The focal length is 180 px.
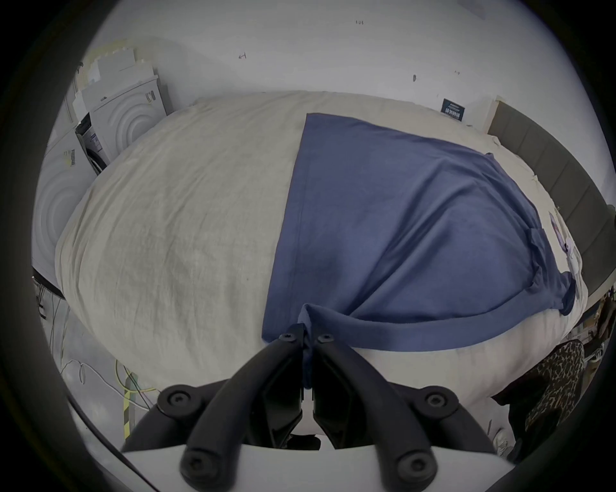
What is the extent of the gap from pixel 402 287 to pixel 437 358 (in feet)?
0.256

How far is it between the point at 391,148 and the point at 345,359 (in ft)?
1.183

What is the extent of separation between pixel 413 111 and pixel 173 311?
95.5 cm

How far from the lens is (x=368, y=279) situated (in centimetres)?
15.1

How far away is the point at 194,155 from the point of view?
28.9 centimetres

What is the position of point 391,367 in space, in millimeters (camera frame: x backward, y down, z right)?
(-116, 98, 67)

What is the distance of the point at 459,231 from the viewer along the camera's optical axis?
175 mm

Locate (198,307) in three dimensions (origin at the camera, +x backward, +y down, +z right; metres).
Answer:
(-0.138, 0.055, -0.099)

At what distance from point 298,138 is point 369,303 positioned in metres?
0.303

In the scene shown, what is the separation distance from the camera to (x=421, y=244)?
0.161m

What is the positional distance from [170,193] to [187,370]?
9.97 inches

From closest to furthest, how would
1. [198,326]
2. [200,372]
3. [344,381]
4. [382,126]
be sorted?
1. [344,381]
2. [200,372]
3. [198,326]
4. [382,126]

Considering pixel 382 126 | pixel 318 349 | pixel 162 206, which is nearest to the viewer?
pixel 318 349

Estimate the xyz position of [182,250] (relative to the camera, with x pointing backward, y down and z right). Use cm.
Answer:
(-17.1, 0.4, -14.0)

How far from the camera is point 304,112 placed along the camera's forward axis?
39.7cm

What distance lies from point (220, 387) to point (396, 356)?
13.3cm

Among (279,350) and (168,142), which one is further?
(168,142)

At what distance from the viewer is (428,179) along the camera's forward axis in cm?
23.3

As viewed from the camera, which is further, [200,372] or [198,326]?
[198,326]

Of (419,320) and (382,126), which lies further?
(382,126)

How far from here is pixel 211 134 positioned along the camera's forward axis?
0.343 meters

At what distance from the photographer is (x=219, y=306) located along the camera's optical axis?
0.460ft

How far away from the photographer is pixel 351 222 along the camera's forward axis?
186 millimetres
